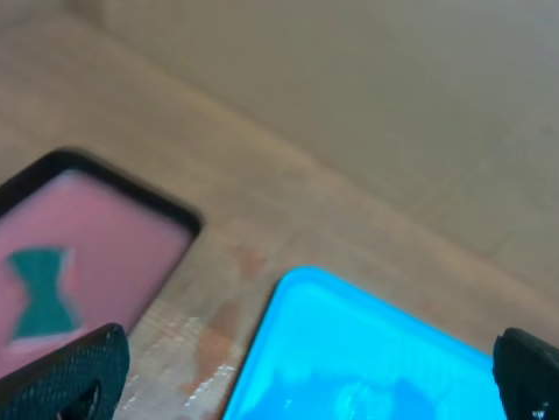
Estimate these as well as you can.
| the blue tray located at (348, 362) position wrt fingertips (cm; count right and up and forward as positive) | 4.3, -28.0, 24.8 |
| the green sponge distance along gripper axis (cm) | 19.1 |
